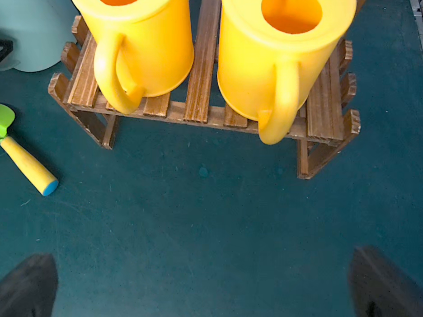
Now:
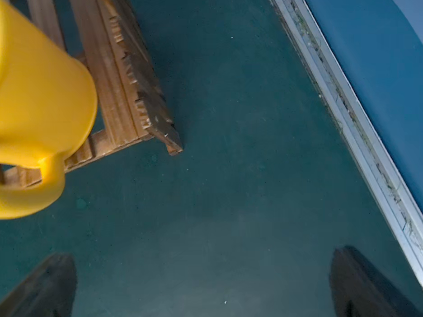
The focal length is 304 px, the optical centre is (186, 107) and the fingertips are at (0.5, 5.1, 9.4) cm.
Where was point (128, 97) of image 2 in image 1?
[332, 103]
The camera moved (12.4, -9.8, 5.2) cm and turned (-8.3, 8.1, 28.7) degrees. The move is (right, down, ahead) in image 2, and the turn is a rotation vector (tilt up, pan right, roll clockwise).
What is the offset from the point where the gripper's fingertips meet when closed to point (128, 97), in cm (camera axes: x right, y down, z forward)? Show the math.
Same point in image 1: (332, 103)
Lens distortion: small
Without the rotation = (332, 103) rotated by (8.3, -8.1, -28.7) degrees = (257, 4)
Shift in x = 257 − 128 = 129 px
Pixels from centre = 257 − 186 = 71 px
Depth = (focal length × move right − pixels from centre × move ahead) / shift = (304 × 12.4 − 71 × 5.2) / 129 = (3769.6 − 369.2) / 129 = 3400.4 / 129 = 26.4 cm
Right of the camera = (x − centre x) × depth / focal length = (128 − 186) × 26.4 / 304 = -5.0 cm
Down from the camera = (y − centre y) × depth / focal length = (97 − 107) × 26.4 / 304 = -0.9 cm
From the fingertips = (right, down, depth) − fingertips = (-5.0, -0.9, 26.4) − (0.5, 5.1, 9.4) = (-5.5, -6.0, 17.0) cm
Between the fingers? no
